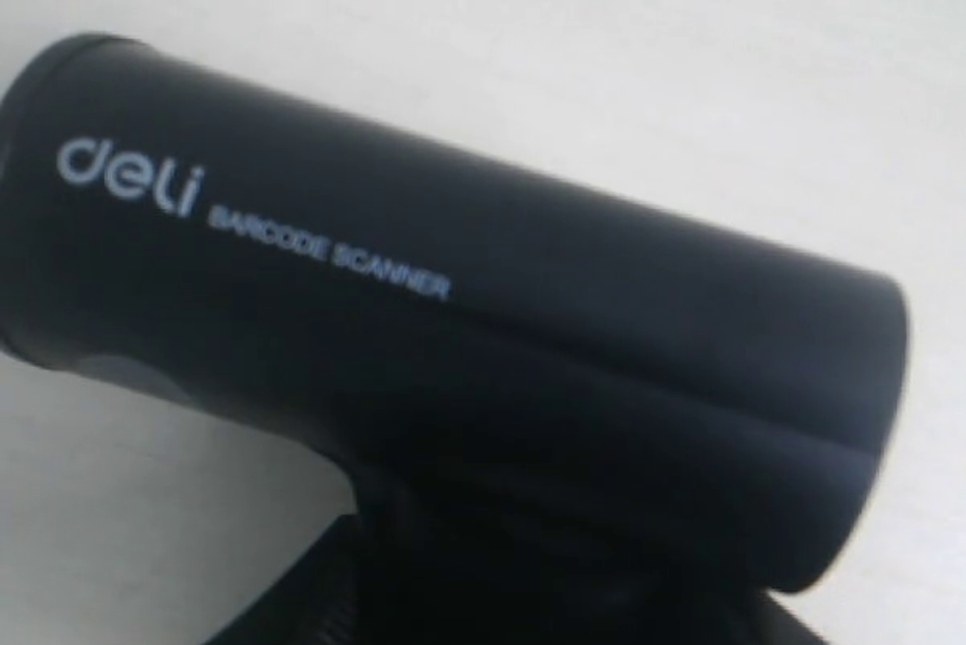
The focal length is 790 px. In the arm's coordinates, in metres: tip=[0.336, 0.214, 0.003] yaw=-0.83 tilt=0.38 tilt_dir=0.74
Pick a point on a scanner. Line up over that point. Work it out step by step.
Scanner: pixel (483, 354)
Going straight down, the gripper lands at: (508, 563)
Gap right in the picture: about -0.004 m
Gap up in the picture: about 0.031 m
Picture right, in the arm's axes = (cos(yaw), sin(yaw)) = (cos(-0.83), sin(-0.83)) = (0.675, -0.738)
Picture up, in the arm's axes = (-sin(yaw), cos(yaw)) = (0.738, 0.675)
Move = gap right * picture right + gap up * picture up = -0.004 * (0.675, -0.738) + 0.031 * (0.738, 0.675) = (0.020, 0.024) m
Target = tip + move = (0.336, 0.214) + (0.020, 0.024) = (0.356, 0.238) m
Distance to move = sqrt(0.020^2 + 0.024^2) = 0.031 m
Lined up before moving (within 0.02 m)? 0.031 >= 0.02, so no
